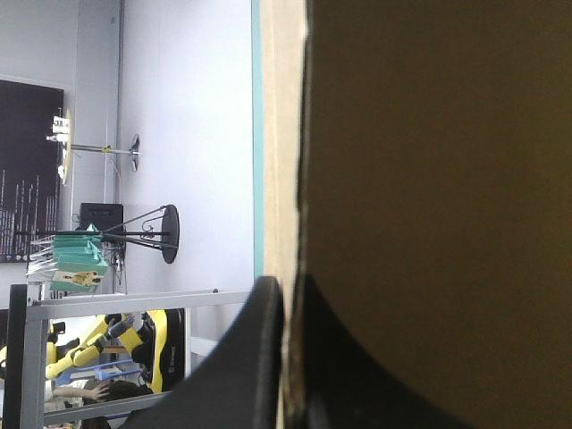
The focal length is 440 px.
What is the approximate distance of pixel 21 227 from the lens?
3.390 meters

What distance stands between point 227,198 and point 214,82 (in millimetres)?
727

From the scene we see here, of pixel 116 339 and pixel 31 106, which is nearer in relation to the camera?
pixel 116 339

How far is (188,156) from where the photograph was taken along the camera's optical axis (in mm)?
2832

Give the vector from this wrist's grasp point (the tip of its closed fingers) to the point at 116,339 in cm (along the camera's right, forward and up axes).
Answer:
(-87.9, 224.0, -74.7)

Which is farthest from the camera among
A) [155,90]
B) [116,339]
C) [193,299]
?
[155,90]

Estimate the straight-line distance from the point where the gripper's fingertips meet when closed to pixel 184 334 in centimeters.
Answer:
235.0

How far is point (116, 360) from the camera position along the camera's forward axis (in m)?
2.416

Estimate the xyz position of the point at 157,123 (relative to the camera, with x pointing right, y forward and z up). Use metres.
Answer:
(-0.950, 3.380, 0.525)

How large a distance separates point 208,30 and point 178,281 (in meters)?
1.566

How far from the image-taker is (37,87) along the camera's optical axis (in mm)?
3602

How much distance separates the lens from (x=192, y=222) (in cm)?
268.3

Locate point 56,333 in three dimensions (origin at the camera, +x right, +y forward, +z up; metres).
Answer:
(-1.156, 2.290, -0.726)

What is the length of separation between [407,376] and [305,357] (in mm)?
95

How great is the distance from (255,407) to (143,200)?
11.955ft

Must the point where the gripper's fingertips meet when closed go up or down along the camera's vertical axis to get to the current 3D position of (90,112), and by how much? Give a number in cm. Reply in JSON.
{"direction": "up", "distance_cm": 73.0}

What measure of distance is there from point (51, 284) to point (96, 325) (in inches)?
14.43

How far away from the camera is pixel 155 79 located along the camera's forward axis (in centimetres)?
349.4

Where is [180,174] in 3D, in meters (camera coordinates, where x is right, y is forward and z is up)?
(-0.677, 2.928, 0.118)

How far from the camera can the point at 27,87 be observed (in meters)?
3.566

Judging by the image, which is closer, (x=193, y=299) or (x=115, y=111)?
(x=193, y=299)

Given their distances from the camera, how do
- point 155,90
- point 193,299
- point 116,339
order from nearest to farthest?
point 193,299, point 116,339, point 155,90

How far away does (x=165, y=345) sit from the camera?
226.1 centimetres

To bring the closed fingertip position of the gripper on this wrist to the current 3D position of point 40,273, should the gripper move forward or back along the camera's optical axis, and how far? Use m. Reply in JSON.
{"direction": "forward", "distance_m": 2.006}

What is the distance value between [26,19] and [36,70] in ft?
1.400

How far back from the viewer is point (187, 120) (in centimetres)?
287.9

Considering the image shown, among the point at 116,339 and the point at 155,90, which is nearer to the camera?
the point at 116,339
